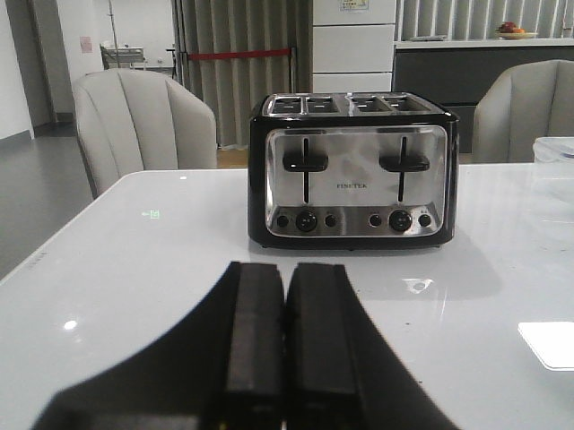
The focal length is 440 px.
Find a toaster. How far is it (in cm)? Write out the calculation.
Position in the image: (353, 169)
Endpoints: (248, 170), (456, 170)
Span in pixels = 456 − 248 = 208 px
Real span ≈ 24.9 cm
Distance from the camera = focal length × real span ÷ span in pixels = 440 × 24.9 ÷ 208 = 52.7 cm
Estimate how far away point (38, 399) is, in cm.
34.9
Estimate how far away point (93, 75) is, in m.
1.432
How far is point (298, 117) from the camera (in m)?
0.516
